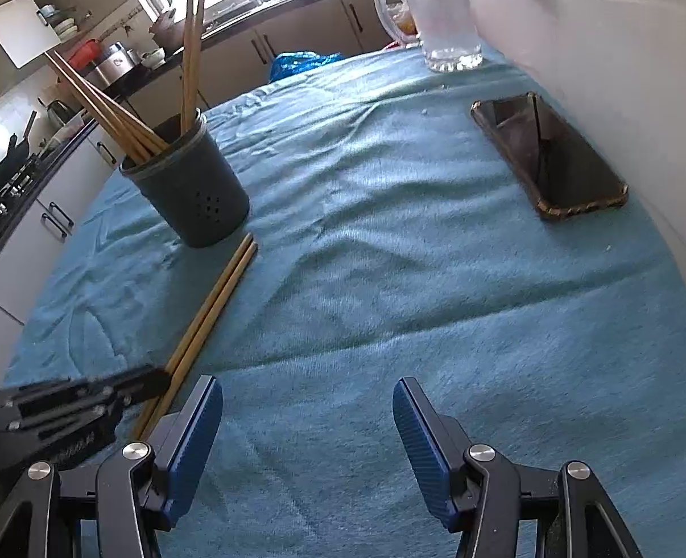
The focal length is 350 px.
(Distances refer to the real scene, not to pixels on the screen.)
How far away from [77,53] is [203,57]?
930mm

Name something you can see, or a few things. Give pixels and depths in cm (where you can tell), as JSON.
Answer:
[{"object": "holder", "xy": [193, 189], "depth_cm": 25.2}, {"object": "cloth-covered table", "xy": [426, 297], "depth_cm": 20.0}, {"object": "glass pitcher", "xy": [444, 12]}, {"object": "dark phone", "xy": [551, 154], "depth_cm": 22.6}]

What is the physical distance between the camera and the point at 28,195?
31.20 inches

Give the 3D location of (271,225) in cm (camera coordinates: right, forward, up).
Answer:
(-6.0, 28.5, 4.5)

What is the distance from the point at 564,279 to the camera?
0.574ft

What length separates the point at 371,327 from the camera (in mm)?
199

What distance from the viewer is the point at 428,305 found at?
195 mm

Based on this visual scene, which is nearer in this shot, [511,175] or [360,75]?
[511,175]

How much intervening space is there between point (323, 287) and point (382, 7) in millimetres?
392

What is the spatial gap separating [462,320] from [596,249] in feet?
0.342

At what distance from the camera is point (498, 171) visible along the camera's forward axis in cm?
24.3

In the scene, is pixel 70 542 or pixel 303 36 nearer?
pixel 70 542

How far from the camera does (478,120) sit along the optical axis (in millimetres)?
284

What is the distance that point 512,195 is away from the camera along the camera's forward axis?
22.6 centimetres

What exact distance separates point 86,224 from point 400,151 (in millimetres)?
498

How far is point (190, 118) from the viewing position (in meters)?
0.243

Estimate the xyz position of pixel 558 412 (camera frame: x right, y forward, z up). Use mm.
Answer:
(104, 135, -61)

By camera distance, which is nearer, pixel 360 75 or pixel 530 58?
pixel 360 75
